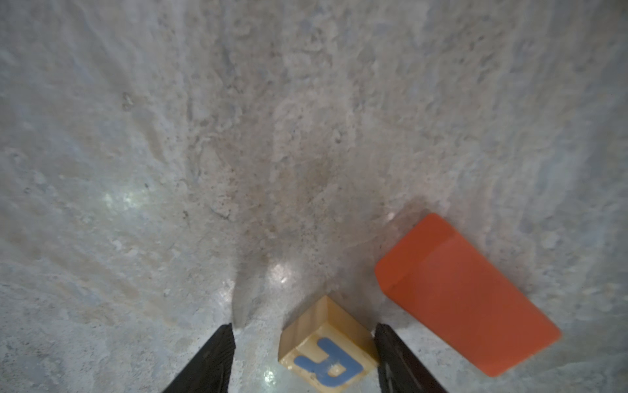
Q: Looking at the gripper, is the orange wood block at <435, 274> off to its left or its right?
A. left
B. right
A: B
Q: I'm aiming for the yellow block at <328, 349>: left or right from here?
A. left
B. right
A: B
